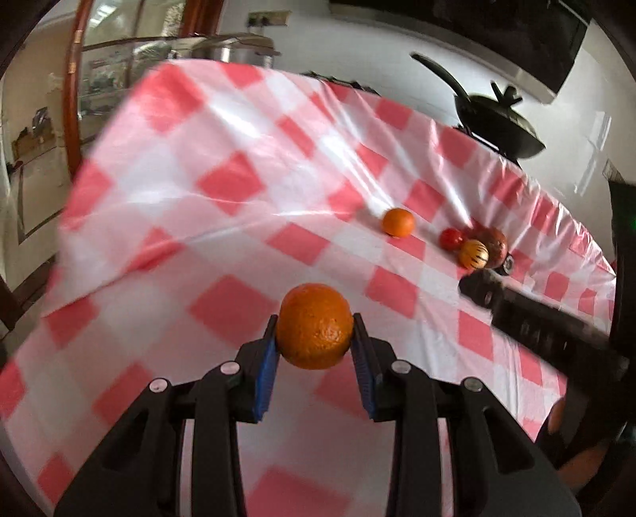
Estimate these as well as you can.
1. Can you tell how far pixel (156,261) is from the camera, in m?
About 0.191 metres from the camera.
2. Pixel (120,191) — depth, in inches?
Its depth is about 5.8 inches.
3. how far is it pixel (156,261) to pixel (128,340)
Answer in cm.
8.2 centimetres
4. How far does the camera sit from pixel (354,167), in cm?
I'd estimate 33.5 centimetres.
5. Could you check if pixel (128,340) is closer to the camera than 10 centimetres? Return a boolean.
False
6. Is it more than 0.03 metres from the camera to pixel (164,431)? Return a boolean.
True
